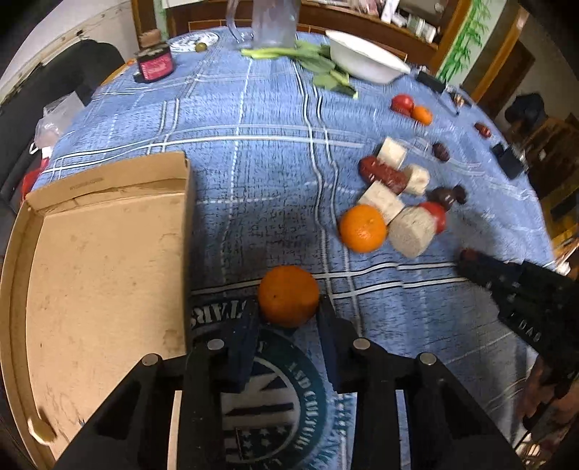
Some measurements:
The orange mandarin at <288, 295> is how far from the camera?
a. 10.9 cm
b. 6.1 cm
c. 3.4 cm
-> a.
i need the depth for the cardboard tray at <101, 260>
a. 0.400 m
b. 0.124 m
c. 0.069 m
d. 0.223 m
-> b.
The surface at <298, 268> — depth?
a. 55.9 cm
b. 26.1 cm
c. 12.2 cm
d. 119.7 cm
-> c.
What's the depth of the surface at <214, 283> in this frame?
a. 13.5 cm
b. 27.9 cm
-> a.
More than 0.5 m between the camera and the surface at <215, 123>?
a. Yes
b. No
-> b.
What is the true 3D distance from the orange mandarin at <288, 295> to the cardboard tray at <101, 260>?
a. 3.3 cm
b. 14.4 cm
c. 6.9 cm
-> b.
